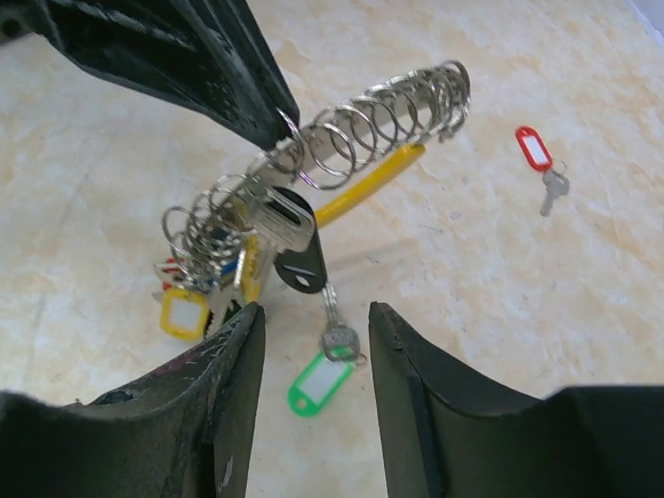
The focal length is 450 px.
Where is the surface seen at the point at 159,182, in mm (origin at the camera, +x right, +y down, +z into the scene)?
(-114, -44, 295)

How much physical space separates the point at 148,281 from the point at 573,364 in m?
0.29

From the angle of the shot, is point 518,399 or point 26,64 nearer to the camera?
point 518,399

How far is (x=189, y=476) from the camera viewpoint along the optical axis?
0.207 ft

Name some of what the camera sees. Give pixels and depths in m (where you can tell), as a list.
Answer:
- keyring (343, 145)
- green-tagged key (322, 385): 0.262 m

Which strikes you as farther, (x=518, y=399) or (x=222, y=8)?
(x=222, y=8)

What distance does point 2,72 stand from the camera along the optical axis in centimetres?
30.3

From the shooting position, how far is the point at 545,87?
0.44 meters

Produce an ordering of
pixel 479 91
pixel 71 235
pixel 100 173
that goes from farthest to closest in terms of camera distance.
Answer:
1. pixel 479 91
2. pixel 100 173
3. pixel 71 235

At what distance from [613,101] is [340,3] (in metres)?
0.30

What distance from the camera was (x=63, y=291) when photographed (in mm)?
251

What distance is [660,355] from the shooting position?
0.33m

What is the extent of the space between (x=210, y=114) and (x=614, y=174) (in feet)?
1.32

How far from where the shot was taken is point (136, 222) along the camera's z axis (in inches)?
11.00

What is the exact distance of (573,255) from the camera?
355 mm

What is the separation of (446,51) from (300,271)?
35.3cm

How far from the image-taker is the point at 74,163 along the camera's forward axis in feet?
0.94

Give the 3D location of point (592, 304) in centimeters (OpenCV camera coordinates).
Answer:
(19.8, 4.2, 33.8)
